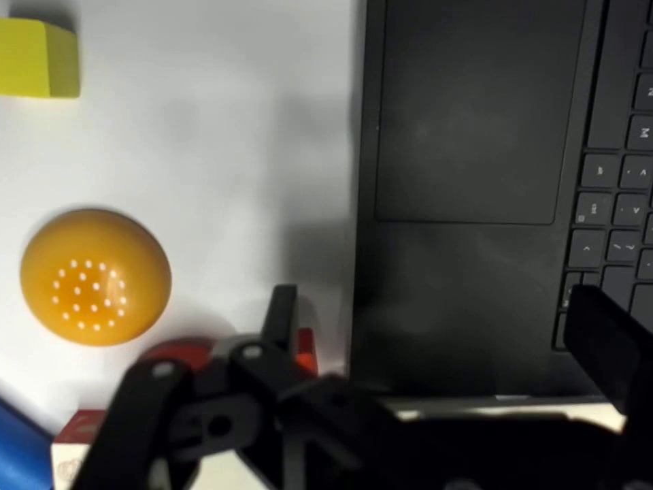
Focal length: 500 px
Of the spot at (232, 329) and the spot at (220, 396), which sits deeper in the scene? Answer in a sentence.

The spot at (232, 329) is the more distant one.

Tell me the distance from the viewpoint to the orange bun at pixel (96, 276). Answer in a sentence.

The orange bun at pixel (96, 276) sits about 9.3 inches away.

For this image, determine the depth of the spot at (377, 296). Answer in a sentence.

The spot at (377, 296) sits about 10.0 inches away.

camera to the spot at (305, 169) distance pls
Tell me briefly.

9.6 inches, roughly.

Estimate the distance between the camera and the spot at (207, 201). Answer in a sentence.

I'd estimate 9.7 inches.

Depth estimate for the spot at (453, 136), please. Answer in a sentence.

I'd estimate 9.2 inches.

